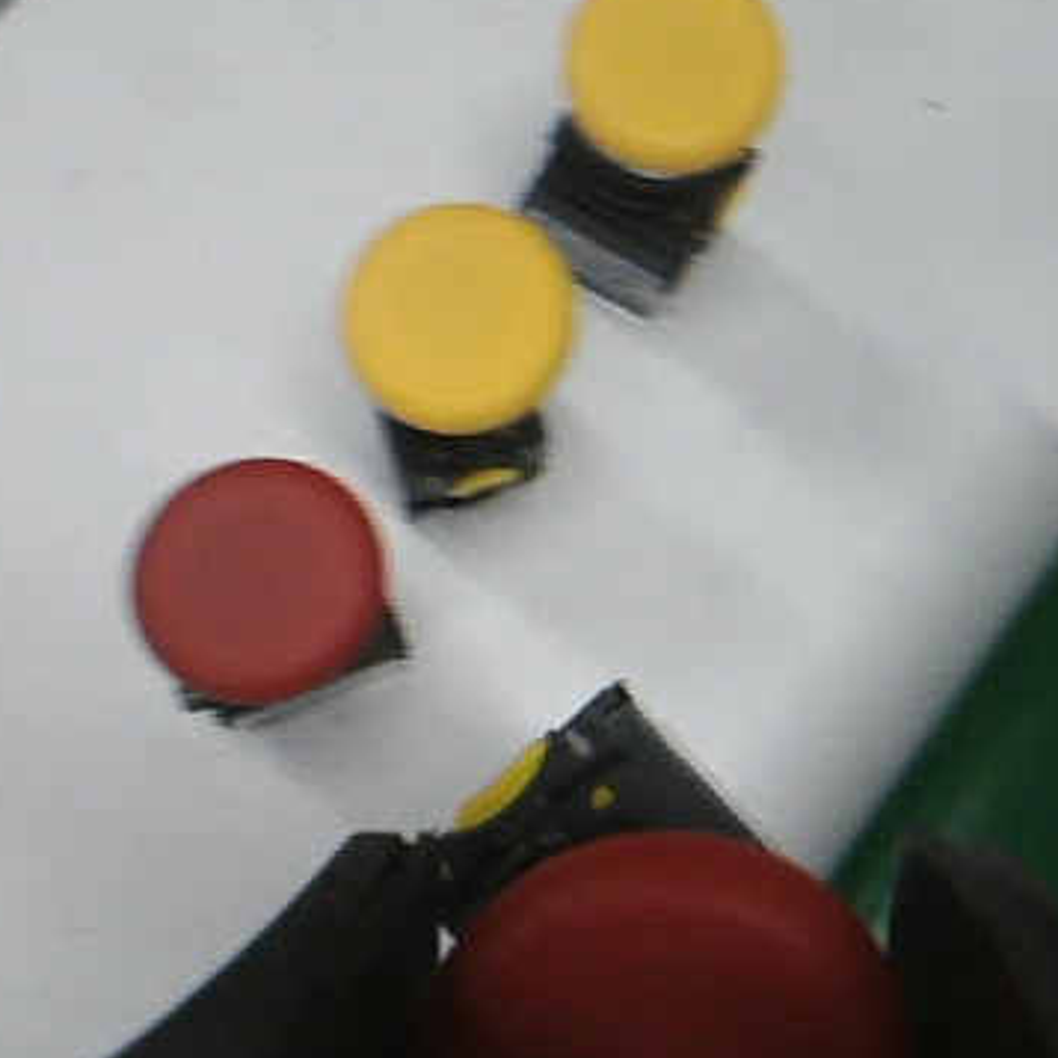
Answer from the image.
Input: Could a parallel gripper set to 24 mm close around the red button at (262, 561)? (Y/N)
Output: N.
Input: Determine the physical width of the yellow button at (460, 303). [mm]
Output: I'd estimate 36 mm.
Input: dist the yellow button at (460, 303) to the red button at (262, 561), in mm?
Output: Somewhere around 52 mm.
